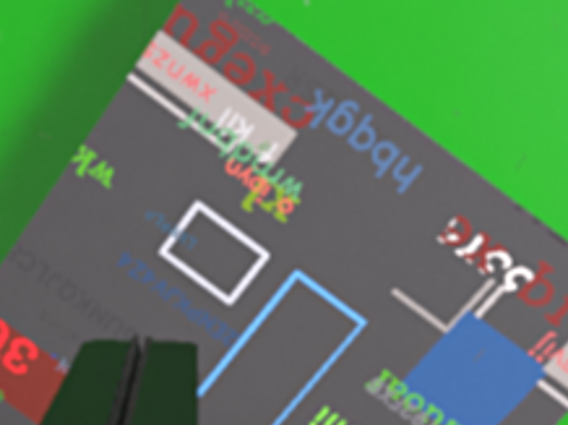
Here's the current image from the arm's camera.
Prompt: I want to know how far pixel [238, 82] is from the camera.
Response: 18.0 cm

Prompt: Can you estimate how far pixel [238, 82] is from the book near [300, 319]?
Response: 7.1 cm

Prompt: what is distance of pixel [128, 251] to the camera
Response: 19.5 cm

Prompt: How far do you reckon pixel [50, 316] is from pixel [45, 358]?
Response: 1.4 cm

